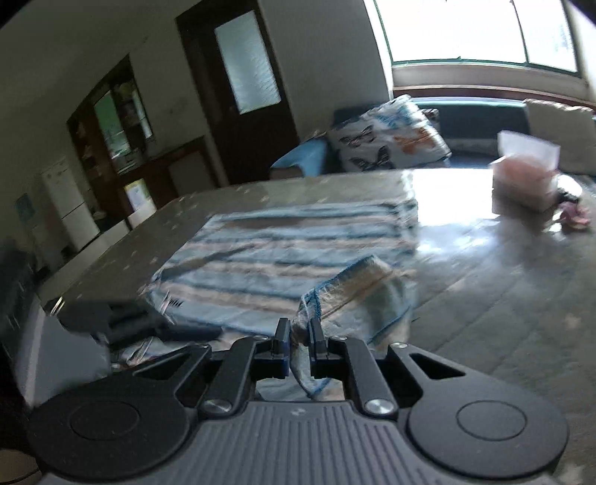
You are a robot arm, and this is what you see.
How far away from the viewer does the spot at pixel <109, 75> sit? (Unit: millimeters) Close to 2327 millimeters.
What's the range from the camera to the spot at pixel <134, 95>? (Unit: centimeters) I'd estimate 256.8 centimeters.
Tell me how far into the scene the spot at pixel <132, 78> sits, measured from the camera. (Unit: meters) I'd estimate 2.401 meters.
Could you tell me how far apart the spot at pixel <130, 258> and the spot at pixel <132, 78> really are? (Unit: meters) approx 3.273 meters
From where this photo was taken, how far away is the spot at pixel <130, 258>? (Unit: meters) Roughly 0.580 meters from the viewpoint.
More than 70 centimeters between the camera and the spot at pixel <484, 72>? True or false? True.
